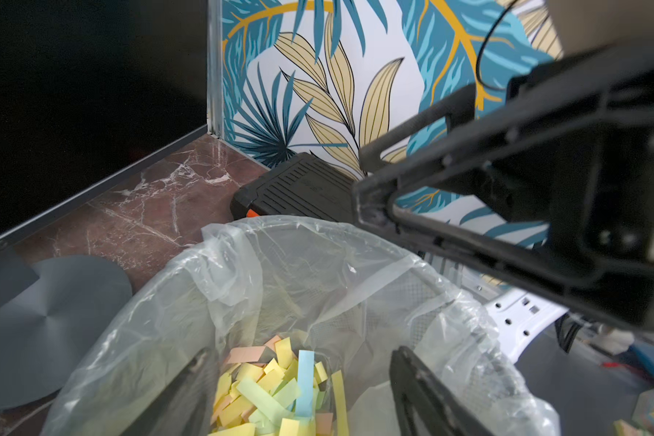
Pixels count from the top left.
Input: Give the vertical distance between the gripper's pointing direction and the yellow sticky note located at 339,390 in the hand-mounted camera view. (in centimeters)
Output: 20.5 centimetres down
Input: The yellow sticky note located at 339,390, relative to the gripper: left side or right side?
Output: right
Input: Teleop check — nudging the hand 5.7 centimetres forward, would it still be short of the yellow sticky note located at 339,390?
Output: yes
